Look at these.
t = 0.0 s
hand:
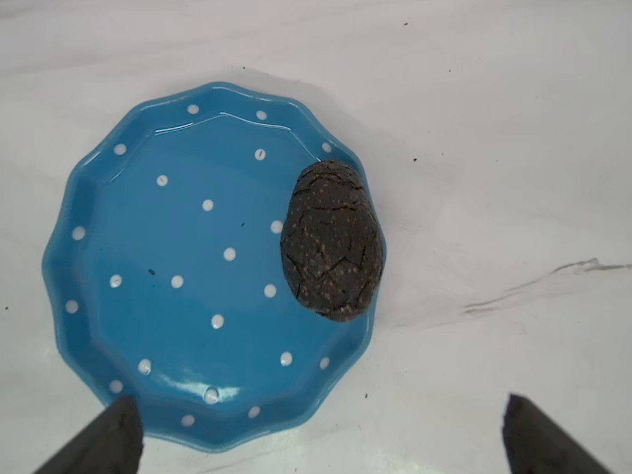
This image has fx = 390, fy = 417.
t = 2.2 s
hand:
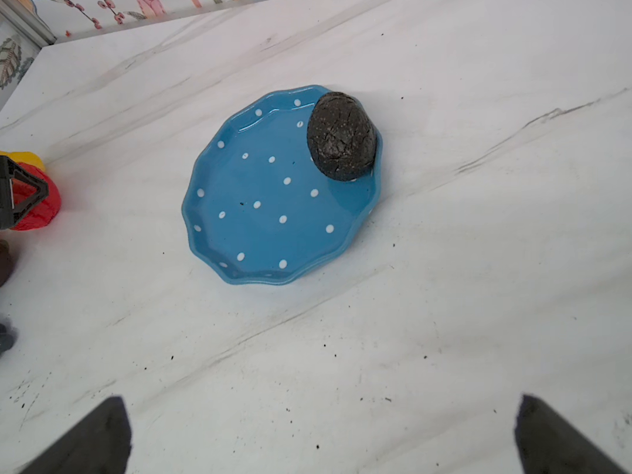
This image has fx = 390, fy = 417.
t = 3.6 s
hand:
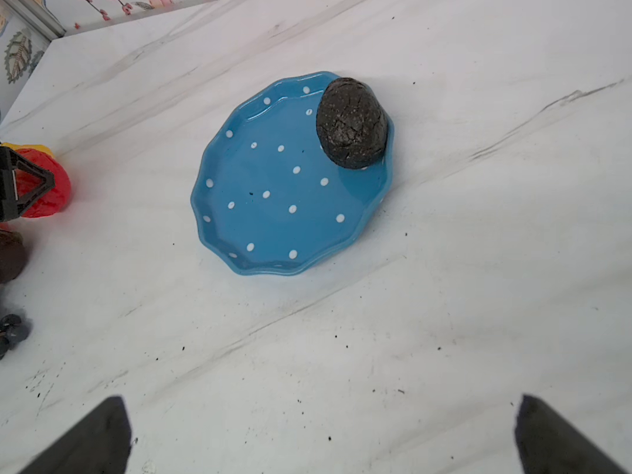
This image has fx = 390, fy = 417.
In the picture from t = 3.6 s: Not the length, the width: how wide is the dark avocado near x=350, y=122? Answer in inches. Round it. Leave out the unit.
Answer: 2
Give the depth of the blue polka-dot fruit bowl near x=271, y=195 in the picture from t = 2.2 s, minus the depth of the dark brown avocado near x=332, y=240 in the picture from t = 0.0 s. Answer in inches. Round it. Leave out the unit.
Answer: 7
